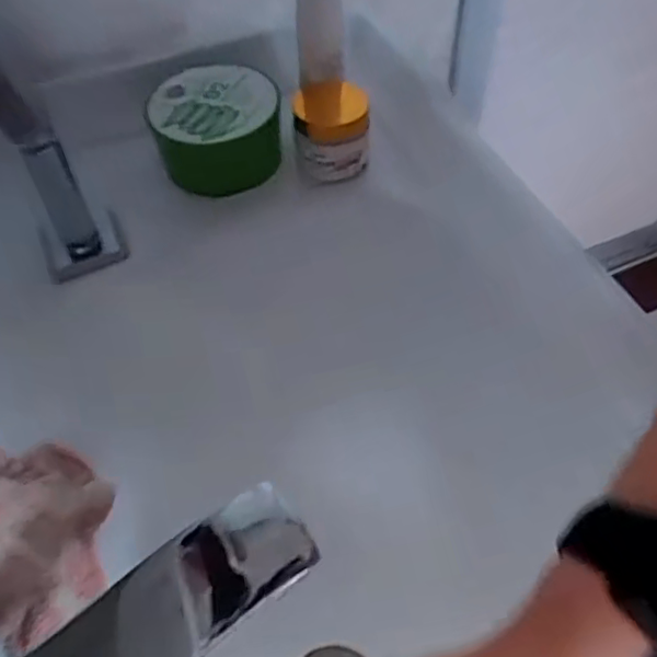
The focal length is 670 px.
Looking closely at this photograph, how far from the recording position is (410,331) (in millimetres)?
830

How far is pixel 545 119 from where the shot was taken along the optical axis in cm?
109.9

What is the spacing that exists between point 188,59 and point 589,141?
2.810ft

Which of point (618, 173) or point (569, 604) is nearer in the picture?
point (569, 604)

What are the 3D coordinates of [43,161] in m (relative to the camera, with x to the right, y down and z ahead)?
(-0.190, -0.111, 0.445)

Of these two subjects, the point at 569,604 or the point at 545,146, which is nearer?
the point at 569,604

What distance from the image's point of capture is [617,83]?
1126 mm

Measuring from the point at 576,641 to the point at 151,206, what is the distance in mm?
437

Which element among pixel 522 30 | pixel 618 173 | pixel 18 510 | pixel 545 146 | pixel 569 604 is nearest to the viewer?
pixel 569 604

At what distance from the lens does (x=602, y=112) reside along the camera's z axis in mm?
1157

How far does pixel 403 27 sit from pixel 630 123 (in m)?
0.638

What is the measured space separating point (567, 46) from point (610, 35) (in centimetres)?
9.0

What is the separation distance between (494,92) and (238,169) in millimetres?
593

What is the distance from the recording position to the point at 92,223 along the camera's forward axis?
502 millimetres

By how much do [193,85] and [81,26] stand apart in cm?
31.6

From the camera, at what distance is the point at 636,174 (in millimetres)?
1287

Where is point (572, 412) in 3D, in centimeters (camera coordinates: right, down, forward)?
(34.6, 11.9, 94.8)

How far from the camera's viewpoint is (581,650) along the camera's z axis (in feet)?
0.791

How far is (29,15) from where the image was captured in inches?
29.78

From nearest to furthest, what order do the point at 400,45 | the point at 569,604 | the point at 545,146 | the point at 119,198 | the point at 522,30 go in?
1. the point at 569,604
2. the point at 119,198
3. the point at 400,45
4. the point at 522,30
5. the point at 545,146

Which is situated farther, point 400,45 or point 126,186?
point 400,45

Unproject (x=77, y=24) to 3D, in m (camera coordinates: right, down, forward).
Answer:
(-0.284, -0.343, 0.753)

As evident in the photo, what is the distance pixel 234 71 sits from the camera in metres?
0.542
